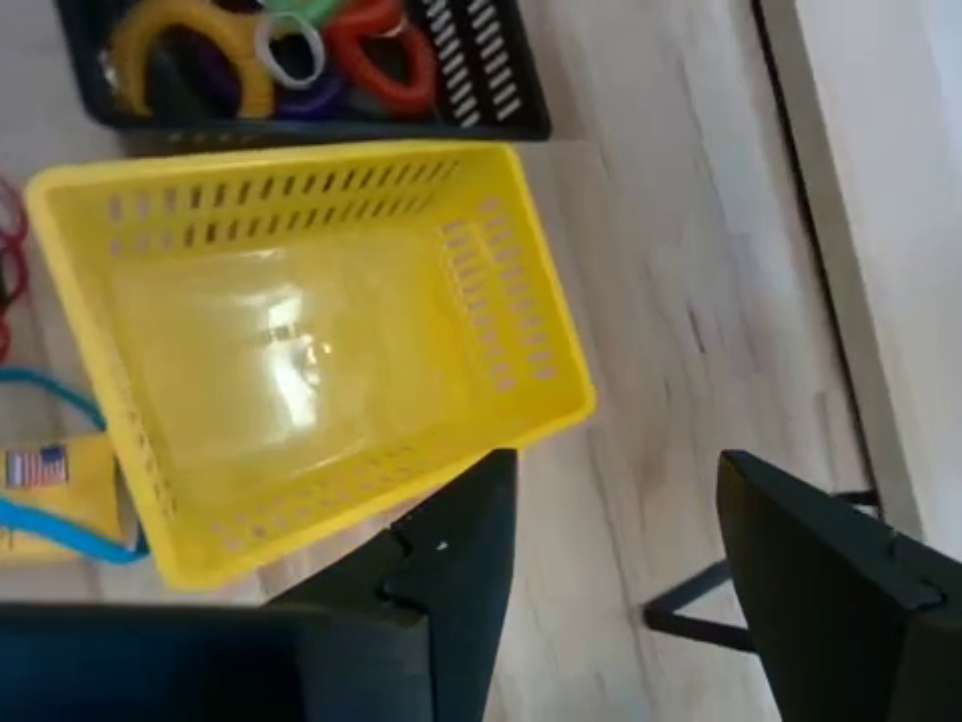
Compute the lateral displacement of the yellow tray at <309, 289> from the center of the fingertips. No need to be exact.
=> Left: 107 mm.
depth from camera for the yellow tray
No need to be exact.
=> 251 mm.
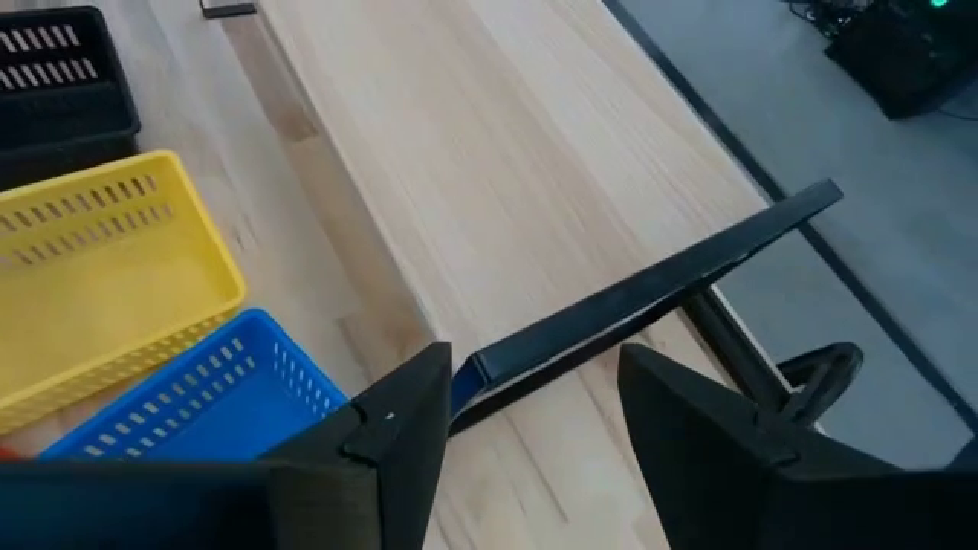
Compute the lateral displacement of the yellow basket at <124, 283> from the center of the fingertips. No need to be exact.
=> Left: 240 mm.
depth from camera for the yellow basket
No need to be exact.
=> 308 mm.
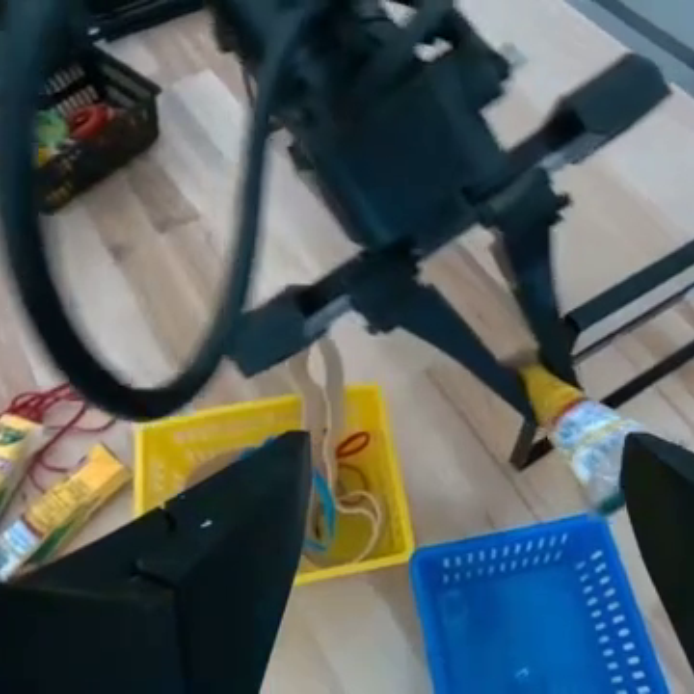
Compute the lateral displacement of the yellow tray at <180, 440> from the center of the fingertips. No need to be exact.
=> Left: 157 mm.
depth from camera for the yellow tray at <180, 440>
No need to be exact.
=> 398 mm.
